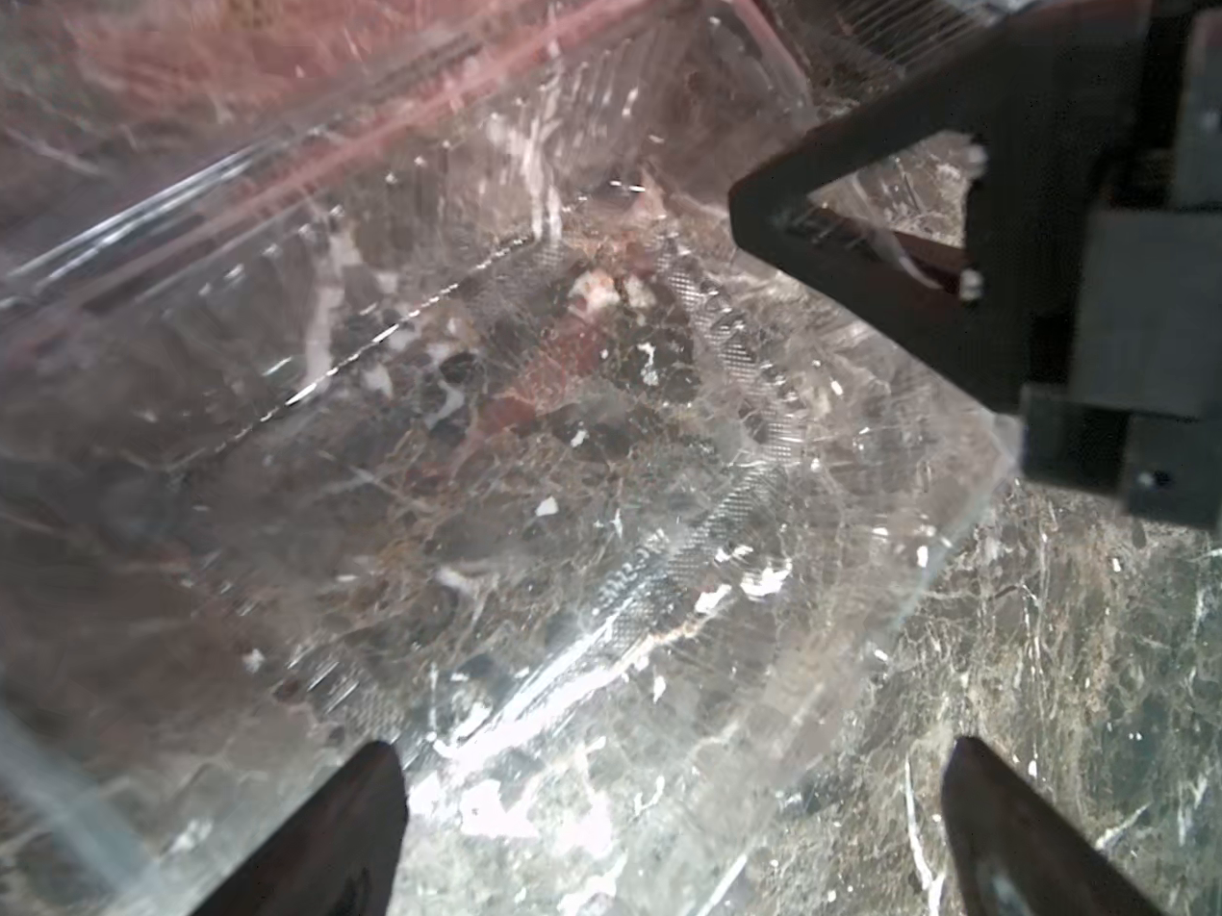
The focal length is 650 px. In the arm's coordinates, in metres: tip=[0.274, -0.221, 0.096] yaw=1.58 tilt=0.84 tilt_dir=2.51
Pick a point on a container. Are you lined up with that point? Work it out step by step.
Container: at (391, 445)
Where the gripper would land, going straight down: (489, 672)
Gap right in the image ≈ -0.027 m
Gap up in the image ≈ 0.051 m
Image right, in the arm's axes = (cos(yaw), sin(yaw)) = (cos(1.58), sin(1.58)) = (-0.009, 1.000)
Image up, in the arm's axes = (-sin(yaw), cos(yaw)) = (-1.000, -0.009)
Move = gap right × image right + gap up × image up = -0.027 × (-0.009, 1.000) + 0.051 × (-1.000, -0.009) = (-0.051, -0.027) m
Target = tip + move = (0.274, -0.221) + (-0.051, -0.027) = (0.223, -0.248) m
Distance to move = √((-0.051)² + (-0.027)²) = 0.058 m
Lined up (within 0.02 m)? 0.058 ≥ 0.02, so no
